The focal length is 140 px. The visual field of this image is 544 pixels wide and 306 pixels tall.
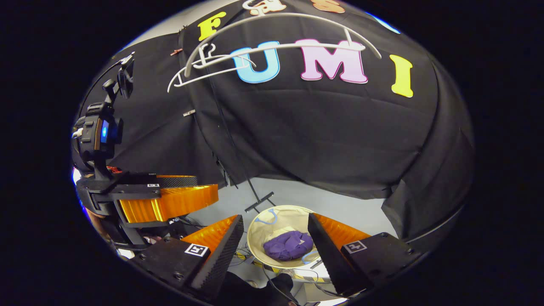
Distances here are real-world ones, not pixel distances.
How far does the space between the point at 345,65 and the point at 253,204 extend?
4.167ft

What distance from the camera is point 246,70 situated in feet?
2.148

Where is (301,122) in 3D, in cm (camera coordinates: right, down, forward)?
(17.9, -23.9, 80.4)

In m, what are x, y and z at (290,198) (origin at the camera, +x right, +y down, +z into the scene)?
(0.149, 0.409, 1.113)

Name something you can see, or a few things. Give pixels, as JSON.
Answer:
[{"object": "hamper", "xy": [263, 225]}, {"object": "hangers", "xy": [221, 63]}]

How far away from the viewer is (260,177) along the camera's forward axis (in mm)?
1308

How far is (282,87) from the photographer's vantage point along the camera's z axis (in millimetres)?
681

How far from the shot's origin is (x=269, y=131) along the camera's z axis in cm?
93.8

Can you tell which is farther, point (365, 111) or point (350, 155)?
point (350, 155)

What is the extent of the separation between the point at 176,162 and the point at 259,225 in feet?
3.070

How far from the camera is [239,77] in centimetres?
71.0

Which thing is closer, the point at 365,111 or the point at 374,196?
the point at 365,111

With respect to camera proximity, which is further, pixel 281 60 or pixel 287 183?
pixel 287 183

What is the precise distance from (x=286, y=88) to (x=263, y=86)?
5.59 inches

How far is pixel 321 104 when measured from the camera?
0.673m

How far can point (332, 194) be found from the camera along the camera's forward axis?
1.062 metres

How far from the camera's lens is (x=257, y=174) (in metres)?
1.277

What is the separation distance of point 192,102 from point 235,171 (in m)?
0.810
